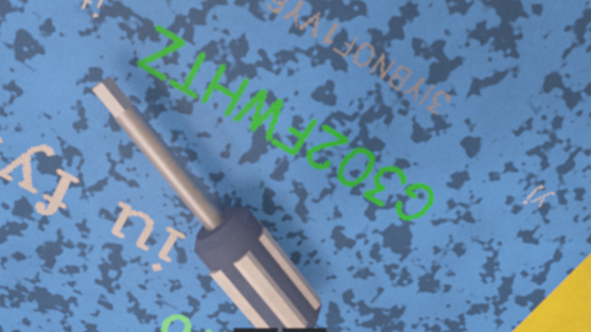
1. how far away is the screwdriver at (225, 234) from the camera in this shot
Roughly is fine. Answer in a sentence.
The screwdriver at (225, 234) appears at a camera distance of 15cm.
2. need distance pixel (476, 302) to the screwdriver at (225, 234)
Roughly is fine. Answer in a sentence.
Measured in 3D, the distance from pixel (476, 302) to the screwdriver at (225, 234) is 9cm.
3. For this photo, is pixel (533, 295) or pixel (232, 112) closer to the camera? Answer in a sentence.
Of pixel (533, 295) and pixel (232, 112), the shallower in depth is pixel (232, 112).
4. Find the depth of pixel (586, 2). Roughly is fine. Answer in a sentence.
Measured from the camera, pixel (586, 2) is 14cm away.
